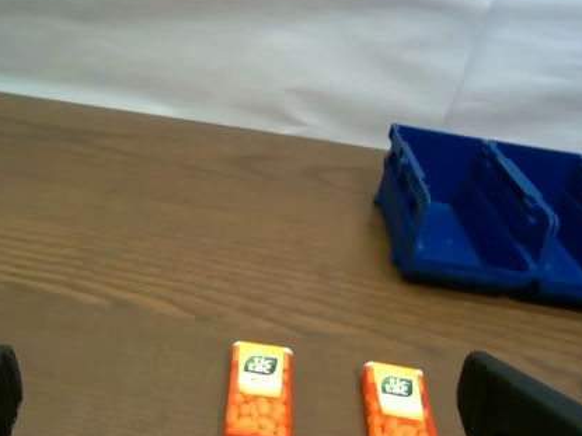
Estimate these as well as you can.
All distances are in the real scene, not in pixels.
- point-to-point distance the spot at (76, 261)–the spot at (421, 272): 0.276m
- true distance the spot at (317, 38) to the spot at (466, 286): 0.338m
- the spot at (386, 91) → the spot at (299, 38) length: 0.130m
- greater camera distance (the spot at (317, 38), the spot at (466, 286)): the spot at (317, 38)
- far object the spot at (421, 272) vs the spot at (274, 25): the spot at (274, 25)
